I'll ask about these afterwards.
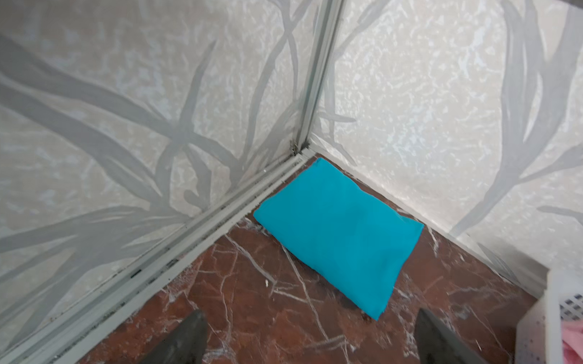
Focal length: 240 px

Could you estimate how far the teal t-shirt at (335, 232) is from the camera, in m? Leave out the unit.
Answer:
0.389
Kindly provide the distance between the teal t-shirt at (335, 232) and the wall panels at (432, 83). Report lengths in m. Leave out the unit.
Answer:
0.283
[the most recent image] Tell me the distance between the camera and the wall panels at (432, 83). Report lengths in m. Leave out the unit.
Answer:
0.387
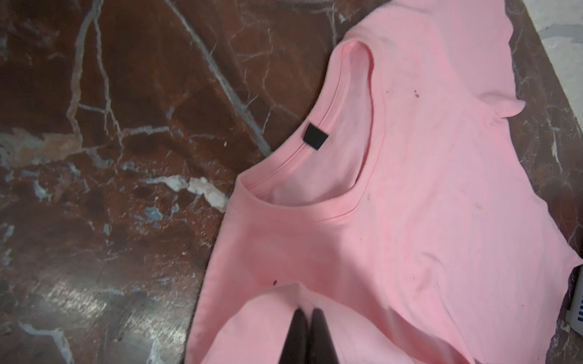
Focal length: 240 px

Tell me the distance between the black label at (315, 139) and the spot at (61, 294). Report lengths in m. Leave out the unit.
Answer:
0.191
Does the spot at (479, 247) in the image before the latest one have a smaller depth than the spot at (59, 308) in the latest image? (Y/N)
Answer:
N
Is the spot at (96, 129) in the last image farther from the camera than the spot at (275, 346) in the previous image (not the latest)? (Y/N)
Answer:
N
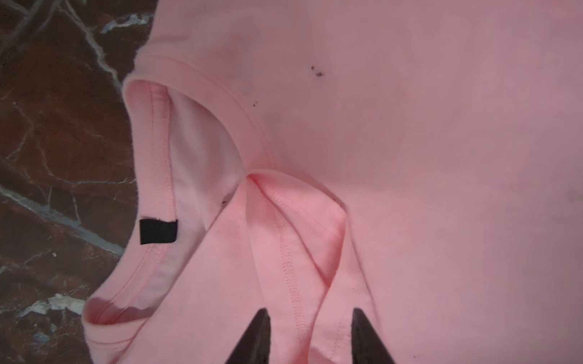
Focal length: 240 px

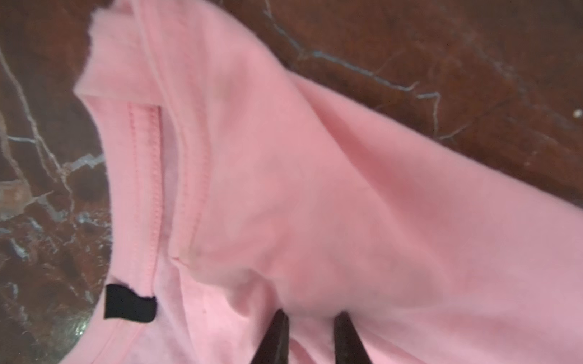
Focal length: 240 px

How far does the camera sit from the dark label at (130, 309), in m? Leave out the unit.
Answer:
0.113
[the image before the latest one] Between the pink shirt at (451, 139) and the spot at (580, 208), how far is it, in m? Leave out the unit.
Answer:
0.095
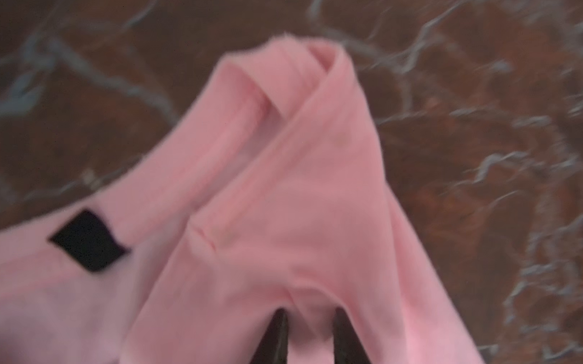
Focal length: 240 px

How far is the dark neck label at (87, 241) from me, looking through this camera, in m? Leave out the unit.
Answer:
0.098
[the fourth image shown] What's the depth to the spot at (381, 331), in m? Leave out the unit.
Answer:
0.089
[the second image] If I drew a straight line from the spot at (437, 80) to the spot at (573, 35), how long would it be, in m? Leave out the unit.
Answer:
0.334
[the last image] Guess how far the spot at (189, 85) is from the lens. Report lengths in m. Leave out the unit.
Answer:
0.102
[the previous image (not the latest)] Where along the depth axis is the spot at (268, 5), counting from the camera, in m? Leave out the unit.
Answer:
0.074
